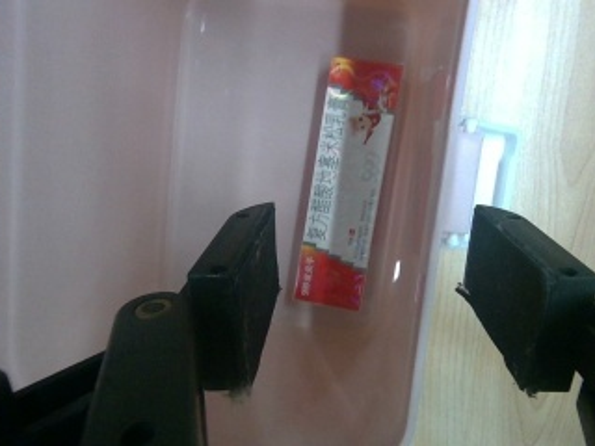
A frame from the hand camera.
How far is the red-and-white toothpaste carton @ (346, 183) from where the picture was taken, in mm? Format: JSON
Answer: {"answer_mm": 227}
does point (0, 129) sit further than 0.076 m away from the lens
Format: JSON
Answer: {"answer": true}
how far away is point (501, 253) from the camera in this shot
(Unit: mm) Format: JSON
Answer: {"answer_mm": 84}
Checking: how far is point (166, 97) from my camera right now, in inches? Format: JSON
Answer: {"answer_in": 9.9}
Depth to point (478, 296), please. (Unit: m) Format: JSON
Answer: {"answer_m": 0.094}
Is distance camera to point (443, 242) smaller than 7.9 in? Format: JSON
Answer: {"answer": true}
